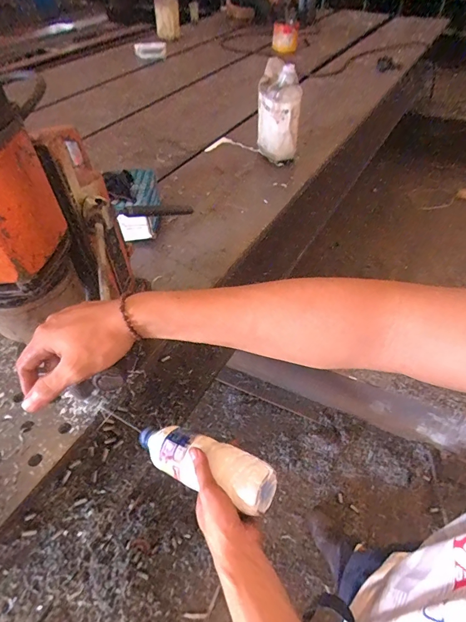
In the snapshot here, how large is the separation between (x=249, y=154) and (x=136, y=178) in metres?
0.485

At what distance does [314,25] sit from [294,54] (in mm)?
470

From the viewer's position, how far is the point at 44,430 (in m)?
0.692

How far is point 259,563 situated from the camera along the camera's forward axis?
0.395m

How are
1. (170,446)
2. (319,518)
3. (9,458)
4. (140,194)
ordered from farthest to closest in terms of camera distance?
(319,518), (140,194), (9,458), (170,446)

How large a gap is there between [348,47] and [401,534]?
258.7cm

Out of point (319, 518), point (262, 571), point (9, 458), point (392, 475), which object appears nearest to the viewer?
point (262, 571)

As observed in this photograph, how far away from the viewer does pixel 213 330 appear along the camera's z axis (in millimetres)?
348

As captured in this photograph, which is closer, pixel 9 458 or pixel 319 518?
pixel 9 458

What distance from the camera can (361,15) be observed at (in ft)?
6.844

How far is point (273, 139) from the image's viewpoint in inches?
49.85

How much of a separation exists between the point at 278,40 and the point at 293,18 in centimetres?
12.4

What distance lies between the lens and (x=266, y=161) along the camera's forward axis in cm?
134.4

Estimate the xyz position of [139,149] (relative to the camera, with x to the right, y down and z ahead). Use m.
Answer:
(-0.359, -0.616, 1.396)

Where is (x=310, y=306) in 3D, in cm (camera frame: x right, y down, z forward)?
(6.8, -0.4, 32.1)

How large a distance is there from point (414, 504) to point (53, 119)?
220.1 cm

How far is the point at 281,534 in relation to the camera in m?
1.196

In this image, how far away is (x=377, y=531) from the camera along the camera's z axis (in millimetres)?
1186

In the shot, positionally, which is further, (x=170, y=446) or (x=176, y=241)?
(x=176, y=241)

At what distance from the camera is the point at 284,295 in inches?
13.08

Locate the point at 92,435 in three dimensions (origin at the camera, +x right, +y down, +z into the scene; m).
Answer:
(-0.387, 0.343, 1.001)

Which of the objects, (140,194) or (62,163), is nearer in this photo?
(62,163)

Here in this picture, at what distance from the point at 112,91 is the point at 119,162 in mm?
751
